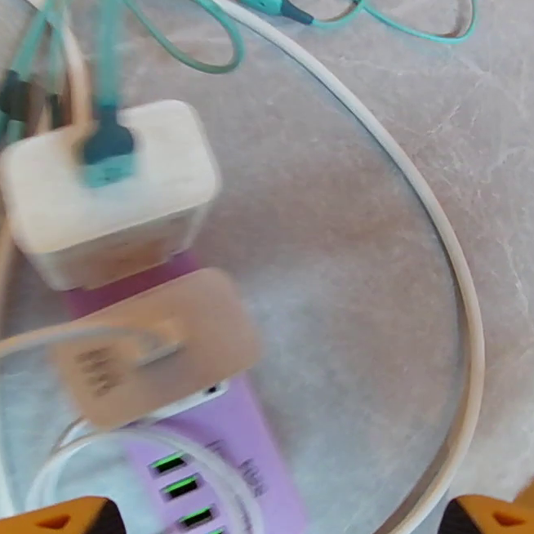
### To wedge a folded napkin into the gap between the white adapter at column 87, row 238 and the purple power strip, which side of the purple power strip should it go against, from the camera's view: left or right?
Left.

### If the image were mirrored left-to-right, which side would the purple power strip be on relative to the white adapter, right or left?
Left.

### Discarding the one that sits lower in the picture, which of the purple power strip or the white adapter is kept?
The white adapter.

